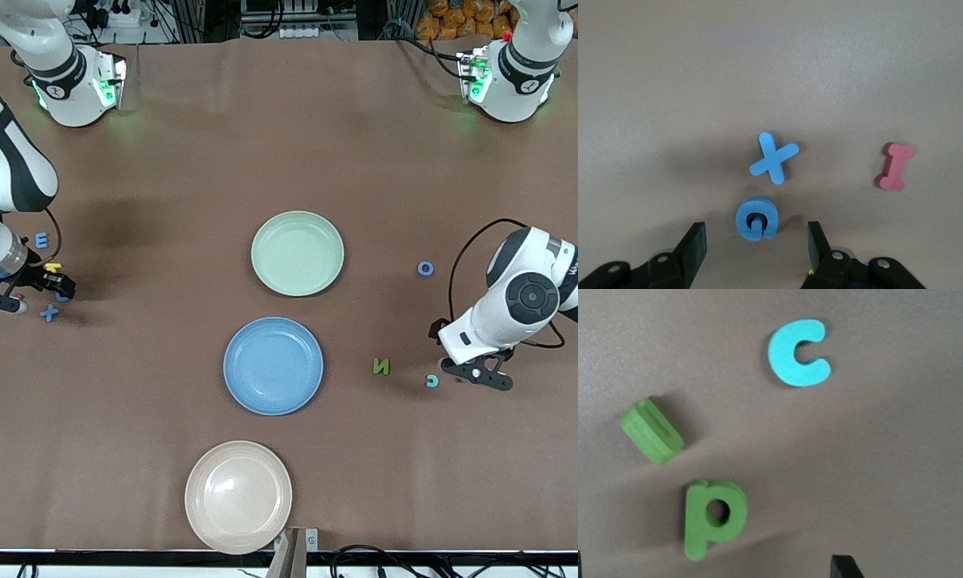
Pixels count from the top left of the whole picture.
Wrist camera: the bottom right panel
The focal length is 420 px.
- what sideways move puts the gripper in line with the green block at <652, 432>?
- Left 1.8 cm.
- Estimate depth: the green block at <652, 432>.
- About 15.0 cm.
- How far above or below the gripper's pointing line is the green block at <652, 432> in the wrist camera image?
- Up 5.7 cm.
